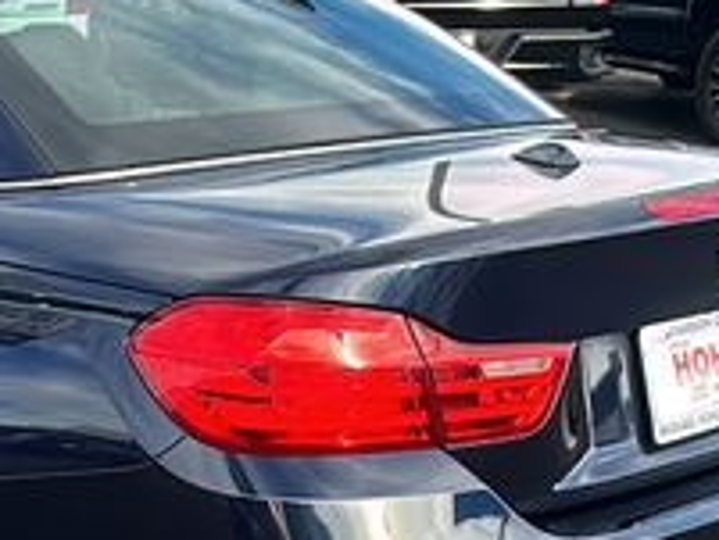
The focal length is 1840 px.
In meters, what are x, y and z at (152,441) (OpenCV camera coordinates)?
(-0.28, 0.23, 2.48)

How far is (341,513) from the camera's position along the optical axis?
2.45 meters

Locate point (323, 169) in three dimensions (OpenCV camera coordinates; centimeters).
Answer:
(-6, -16, 306)

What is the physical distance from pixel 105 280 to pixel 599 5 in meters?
9.08

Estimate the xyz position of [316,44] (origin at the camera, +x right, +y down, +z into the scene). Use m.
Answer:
(-0.09, -0.44, 3.69)

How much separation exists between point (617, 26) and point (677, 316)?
36.3ft

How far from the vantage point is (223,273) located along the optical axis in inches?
99.6

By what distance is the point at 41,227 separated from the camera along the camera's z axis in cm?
273

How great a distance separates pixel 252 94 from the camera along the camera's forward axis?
134 inches

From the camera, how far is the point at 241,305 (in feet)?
8.18

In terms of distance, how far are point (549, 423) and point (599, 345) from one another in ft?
0.50

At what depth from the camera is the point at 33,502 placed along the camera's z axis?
2.57 metres

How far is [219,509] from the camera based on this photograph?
2.44m

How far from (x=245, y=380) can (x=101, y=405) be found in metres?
0.21

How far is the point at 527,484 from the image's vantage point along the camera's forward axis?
259cm

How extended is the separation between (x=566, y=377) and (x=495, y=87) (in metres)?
1.33

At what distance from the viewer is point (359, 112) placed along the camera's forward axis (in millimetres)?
3479

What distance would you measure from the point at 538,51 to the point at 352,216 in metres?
8.68
